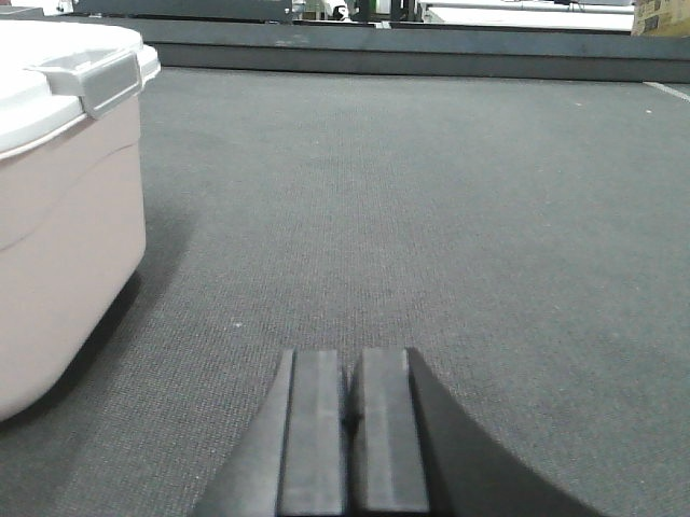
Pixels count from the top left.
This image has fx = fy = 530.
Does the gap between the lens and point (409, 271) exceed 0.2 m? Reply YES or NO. YES
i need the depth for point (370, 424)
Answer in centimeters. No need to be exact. I'd estimate 9 cm.
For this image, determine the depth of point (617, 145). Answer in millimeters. Somewhere near 662 mm.
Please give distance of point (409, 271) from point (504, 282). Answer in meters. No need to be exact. Around 0.07 m, point to point.
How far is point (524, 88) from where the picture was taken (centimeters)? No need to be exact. 91 cm from the camera.
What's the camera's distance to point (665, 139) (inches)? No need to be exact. 27 in.
